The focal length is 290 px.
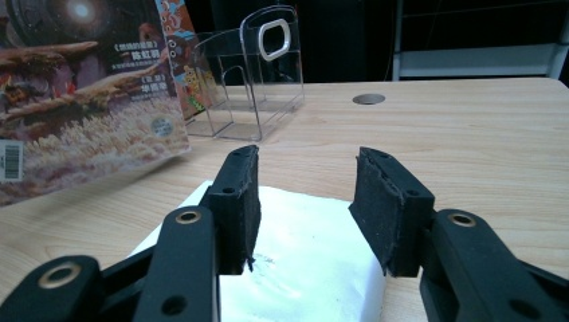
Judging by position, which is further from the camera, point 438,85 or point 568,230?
point 438,85

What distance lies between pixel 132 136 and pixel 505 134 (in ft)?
1.348

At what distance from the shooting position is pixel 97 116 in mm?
307

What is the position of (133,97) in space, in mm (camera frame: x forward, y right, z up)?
(322, -166, 72)

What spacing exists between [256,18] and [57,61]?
0.700 ft

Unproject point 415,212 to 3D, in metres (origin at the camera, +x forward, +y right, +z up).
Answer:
(0.076, 0.035, -0.013)

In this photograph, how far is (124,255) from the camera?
0.800 ft

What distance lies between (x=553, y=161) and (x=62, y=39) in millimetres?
470

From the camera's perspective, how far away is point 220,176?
0.086 metres

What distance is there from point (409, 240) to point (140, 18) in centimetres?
34.2

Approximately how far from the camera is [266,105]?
49.6 cm

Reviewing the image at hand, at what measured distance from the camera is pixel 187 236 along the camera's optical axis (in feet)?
0.214

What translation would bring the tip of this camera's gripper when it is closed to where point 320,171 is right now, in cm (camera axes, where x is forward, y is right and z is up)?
(19.3, 3.0, -0.1)

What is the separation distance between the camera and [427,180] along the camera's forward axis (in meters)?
0.265

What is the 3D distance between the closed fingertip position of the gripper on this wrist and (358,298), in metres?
0.067

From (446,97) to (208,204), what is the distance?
1.435ft

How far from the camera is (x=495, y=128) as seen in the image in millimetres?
325

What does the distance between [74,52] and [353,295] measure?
0.328m

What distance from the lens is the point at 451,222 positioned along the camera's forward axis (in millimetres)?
70

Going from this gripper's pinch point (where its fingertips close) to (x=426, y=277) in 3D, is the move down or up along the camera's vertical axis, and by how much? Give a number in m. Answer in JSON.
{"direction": "down", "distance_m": 0.022}

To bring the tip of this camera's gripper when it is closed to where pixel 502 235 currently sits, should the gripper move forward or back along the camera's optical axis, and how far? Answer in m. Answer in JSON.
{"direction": "forward", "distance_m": 0.090}

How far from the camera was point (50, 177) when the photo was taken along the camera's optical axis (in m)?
0.296

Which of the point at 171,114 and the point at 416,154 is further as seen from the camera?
the point at 171,114

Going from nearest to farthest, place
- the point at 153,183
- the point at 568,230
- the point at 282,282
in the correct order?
the point at 282,282 → the point at 568,230 → the point at 153,183

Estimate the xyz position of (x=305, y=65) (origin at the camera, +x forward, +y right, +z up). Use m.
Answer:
(2.157, 0.165, 0.718)

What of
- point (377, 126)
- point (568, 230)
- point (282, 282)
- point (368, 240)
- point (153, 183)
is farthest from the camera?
point (377, 126)
